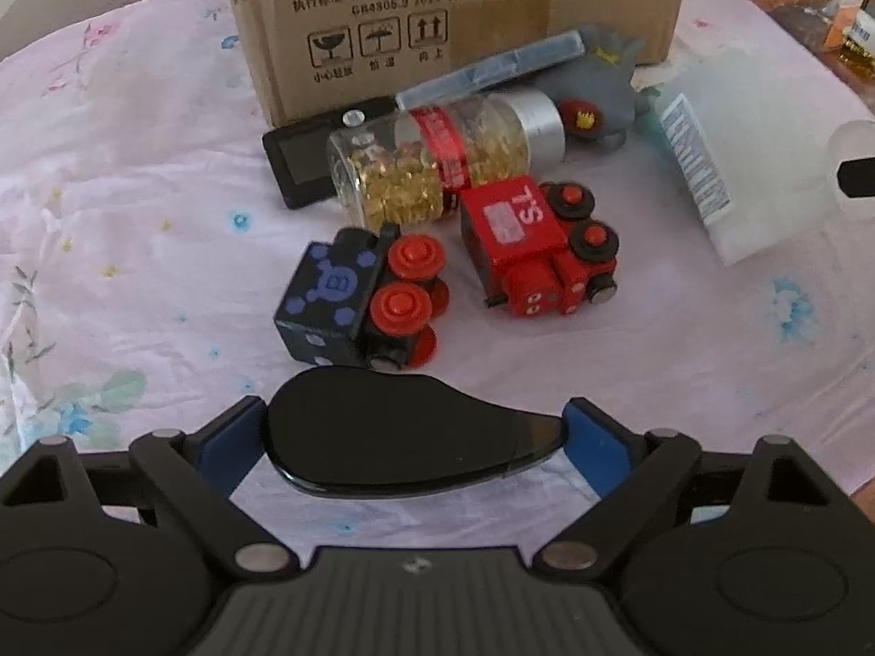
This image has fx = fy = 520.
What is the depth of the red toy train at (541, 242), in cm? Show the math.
Actual size ≈ 5.1 cm
Endpoints: (526, 177), (557, 311)
Size in pixels = sqrt((557 - 526)^2 + (311 - 177)^2) = 138 px
Distance from the camera = focal length * actual size / size in pixels = 520 * 5.1 / 138 = 19.2 cm
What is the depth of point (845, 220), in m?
0.219
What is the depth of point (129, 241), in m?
0.213
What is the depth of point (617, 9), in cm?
24.5
